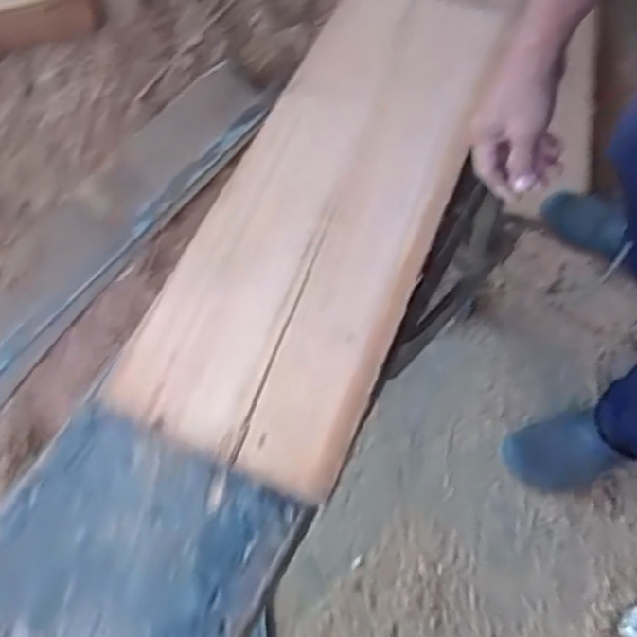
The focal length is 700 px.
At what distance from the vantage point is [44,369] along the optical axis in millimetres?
1169

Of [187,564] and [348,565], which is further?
[348,565]

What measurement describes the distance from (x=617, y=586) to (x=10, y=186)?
1132mm

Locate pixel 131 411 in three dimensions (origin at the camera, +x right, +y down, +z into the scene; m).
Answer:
(-0.182, 0.088, 0.696)

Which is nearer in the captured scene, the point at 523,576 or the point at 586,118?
the point at 523,576

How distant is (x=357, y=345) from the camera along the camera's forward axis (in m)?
0.735

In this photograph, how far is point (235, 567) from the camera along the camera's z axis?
26.02 inches

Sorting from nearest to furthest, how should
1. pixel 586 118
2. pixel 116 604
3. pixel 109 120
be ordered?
pixel 116 604, pixel 109 120, pixel 586 118

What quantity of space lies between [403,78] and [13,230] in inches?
26.58

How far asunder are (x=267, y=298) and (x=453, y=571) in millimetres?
600

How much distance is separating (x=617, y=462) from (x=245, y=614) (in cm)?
76.1

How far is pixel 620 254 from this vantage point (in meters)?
1.209

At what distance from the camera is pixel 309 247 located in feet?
2.620

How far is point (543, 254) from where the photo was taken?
52.81 inches

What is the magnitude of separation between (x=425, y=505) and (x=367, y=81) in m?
0.668

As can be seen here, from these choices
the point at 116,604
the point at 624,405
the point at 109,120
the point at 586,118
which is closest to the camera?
the point at 116,604

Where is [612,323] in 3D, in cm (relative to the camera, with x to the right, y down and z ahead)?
(54.1, 0.5, 129.5)

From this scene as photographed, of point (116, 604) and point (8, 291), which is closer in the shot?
point (116, 604)

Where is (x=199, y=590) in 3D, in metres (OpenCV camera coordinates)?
(-0.106, 0.238, 0.656)

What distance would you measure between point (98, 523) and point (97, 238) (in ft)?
2.046

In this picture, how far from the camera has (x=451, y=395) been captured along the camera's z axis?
4.045 ft

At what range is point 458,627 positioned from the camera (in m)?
1.088

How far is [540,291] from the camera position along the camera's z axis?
4.299 ft
